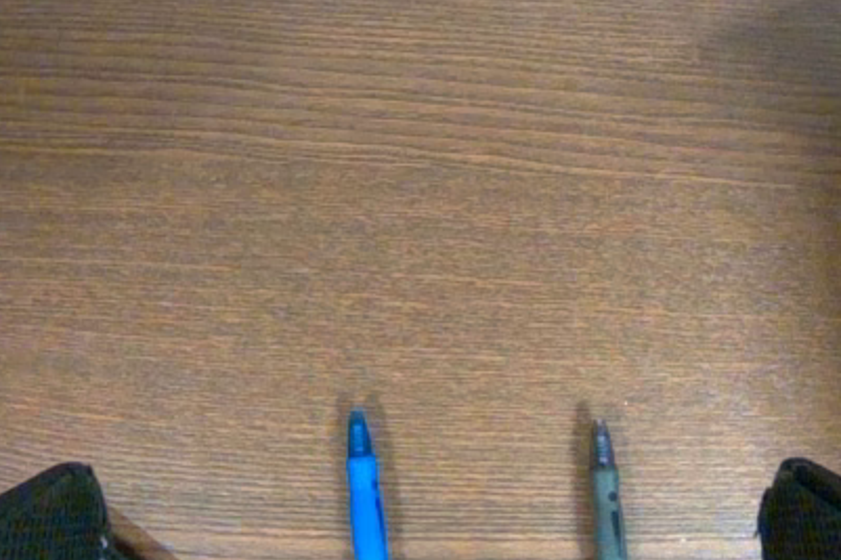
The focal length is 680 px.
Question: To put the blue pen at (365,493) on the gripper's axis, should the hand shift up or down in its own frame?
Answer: down

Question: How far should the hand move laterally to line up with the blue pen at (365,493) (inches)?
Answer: 1.1 in left

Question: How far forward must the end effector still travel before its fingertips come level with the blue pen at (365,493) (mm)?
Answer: 111 mm

